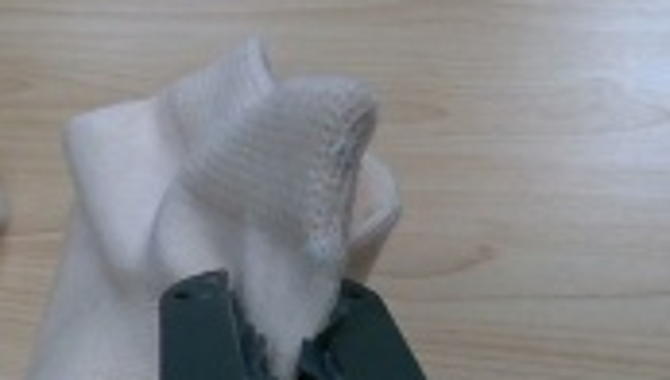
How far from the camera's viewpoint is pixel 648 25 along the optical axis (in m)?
0.313

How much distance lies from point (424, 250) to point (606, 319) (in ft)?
0.171

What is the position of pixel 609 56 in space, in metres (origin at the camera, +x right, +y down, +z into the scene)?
(0.089, -0.043, 0.304)

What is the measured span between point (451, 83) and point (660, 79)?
6.4 centimetres

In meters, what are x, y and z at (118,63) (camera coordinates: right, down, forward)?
(-0.087, -0.050, 0.335)

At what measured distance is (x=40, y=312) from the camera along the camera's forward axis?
24.8 cm

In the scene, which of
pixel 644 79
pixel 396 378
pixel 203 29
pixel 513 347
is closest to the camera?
pixel 396 378

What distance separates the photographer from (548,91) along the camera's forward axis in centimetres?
29.5

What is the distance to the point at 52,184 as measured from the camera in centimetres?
28.8

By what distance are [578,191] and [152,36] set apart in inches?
7.01

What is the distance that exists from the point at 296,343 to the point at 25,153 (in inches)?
9.43

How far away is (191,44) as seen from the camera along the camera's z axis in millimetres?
337

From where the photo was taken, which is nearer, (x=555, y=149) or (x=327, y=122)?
(x=327, y=122)

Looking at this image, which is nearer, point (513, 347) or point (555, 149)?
point (513, 347)

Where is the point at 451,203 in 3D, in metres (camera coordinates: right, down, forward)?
(0.034, 0.005, 0.263)

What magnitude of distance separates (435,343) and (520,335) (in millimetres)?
22

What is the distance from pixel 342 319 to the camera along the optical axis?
0.310 ft

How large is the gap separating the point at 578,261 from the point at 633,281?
0.048 feet

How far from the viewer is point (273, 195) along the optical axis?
0.099 metres

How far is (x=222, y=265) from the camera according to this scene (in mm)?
108

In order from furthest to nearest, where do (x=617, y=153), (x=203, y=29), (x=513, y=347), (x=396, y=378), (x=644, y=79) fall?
(x=203, y=29) → (x=644, y=79) → (x=617, y=153) → (x=513, y=347) → (x=396, y=378)

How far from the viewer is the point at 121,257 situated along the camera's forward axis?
0.125 m
